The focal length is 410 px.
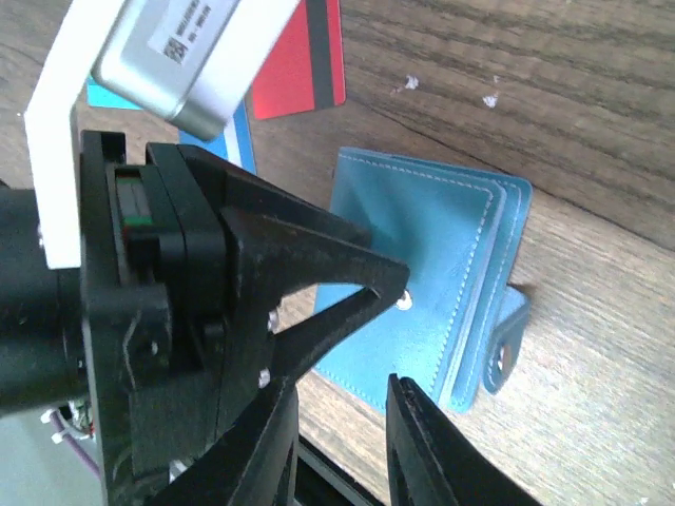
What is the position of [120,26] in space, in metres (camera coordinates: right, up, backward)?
(-0.037, 0.039, -0.069)

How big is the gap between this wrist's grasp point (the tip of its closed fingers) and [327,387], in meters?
0.134

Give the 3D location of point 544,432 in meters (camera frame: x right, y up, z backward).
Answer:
(0.086, -0.074, -0.168)

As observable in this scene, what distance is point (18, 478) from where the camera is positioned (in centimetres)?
48.6

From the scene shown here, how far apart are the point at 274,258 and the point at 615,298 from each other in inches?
5.02

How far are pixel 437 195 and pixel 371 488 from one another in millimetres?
165

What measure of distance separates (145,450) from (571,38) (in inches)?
6.90

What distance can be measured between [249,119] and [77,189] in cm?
14.8

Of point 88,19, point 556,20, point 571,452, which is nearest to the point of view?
point 88,19

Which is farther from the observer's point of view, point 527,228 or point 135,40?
point 527,228

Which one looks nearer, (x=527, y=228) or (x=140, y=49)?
(x=140, y=49)

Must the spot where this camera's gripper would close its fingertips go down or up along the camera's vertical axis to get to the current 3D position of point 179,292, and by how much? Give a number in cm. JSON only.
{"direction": "up", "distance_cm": 2.6}

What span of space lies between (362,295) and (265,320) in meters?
0.051

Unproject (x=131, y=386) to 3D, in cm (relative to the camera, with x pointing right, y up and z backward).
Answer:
(-3.7, -2.4, -7.5)

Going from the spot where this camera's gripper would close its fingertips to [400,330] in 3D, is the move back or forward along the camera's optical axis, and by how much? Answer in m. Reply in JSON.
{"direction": "forward", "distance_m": 0.073}

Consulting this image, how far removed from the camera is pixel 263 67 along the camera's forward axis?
206 mm

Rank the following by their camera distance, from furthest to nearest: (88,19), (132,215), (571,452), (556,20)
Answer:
(571,452), (556,20), (132,215), (88,19)

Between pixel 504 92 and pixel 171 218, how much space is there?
0.129 metres

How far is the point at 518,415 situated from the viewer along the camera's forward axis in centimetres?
17.3

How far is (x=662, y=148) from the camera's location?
13.2cm

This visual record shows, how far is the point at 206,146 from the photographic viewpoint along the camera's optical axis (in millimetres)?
234

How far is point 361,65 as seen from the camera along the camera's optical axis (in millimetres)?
179

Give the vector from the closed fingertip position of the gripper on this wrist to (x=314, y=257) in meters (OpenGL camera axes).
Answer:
(-0.007, 0.033, -0.010)

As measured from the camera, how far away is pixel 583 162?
0.473 feet

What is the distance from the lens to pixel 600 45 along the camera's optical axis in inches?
5.35

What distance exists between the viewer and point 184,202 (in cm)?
9.6

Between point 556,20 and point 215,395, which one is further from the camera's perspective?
point 556,20
